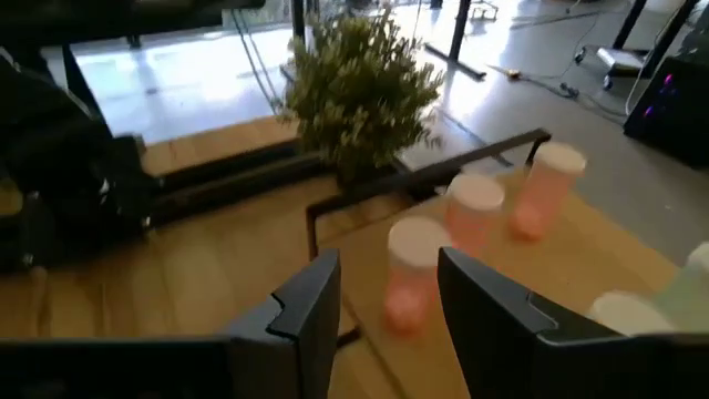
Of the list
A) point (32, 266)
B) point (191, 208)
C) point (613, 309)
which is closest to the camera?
point (613, 309)

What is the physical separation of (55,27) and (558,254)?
749mm

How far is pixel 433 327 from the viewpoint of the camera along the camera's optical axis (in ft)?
0.613

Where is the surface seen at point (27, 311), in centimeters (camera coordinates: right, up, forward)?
(-31.5, -10.6, 33.3)

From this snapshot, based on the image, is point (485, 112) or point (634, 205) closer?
point (634, 205)

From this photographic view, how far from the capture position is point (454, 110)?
7.815ft

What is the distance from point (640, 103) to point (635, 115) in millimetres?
78

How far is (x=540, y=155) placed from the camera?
7.98 inches

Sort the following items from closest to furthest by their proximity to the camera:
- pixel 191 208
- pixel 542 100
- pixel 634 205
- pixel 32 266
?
pixel 32 266
pixel 191 208
pixel 634 205
pixel 542 100

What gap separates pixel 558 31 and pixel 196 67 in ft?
11.429

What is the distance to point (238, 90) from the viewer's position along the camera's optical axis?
2.485 metres

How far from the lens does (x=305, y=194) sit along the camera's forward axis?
1.562 feet

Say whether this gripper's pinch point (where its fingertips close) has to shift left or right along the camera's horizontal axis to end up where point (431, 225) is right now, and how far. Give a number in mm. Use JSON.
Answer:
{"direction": "right", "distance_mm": 20}

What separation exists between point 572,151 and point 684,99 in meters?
2.524

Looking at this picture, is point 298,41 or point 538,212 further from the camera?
point 298,41

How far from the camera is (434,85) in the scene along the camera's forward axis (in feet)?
1.288

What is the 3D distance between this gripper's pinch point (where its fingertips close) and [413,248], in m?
0.042

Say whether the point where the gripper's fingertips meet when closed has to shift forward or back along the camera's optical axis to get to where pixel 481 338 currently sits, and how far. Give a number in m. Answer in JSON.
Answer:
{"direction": "back", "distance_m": 0.032}

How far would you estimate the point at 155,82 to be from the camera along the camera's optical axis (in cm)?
250.3

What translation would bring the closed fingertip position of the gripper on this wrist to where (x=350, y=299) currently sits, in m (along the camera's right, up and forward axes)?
(-0.017, -0.037, 0.089)

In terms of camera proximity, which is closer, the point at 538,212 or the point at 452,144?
the point at 538,212

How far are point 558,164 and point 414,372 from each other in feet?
0.442

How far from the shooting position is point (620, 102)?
2578 mm

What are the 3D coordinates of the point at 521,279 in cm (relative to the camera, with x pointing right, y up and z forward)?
(9.4, -4.8, 21.2)

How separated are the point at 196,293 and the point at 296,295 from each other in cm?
33.2

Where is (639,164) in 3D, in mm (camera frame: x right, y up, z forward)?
(1596, 197, 2038)

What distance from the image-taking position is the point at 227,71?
8.831ft
